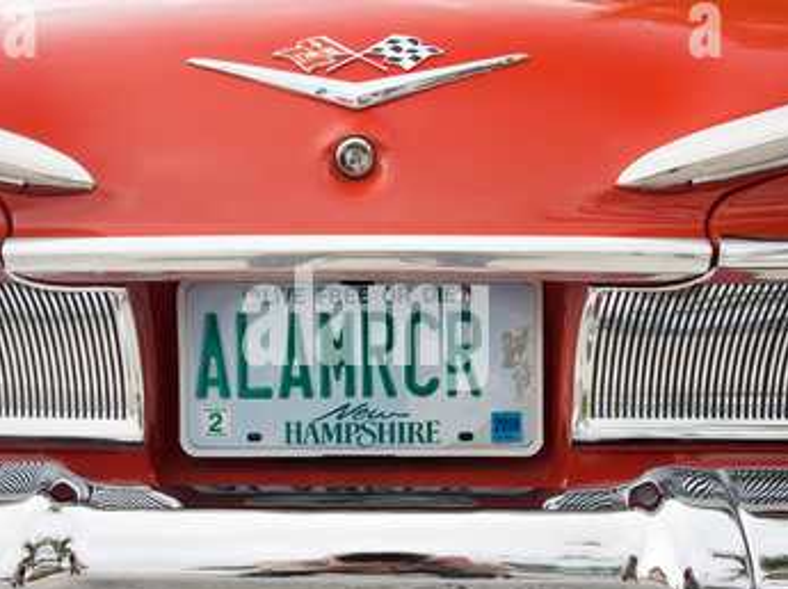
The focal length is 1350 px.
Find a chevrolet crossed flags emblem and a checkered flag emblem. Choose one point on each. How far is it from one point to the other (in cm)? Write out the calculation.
Chevrolet crossed flags emblem: at (357, 90), depth ≈ 113.1 cm
Checkered flag emblem: at (403, 51), depth ≈ 114.3 cm
Offset across the image ≈ 5.2 cm
Depth offset = 114.3 − 113.1 = 1.2 cm
Straight-line distance = √(offset across the image² + depth offset²) = √(5.2² + 1.2²) = 5.3 cm
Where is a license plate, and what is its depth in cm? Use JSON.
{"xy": [362, 370], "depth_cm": 119.5}
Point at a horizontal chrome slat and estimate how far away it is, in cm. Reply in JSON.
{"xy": [359, 256], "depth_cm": 111.4}
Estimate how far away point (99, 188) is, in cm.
112.6
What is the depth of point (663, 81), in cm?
113.8
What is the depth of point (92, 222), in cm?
112.5
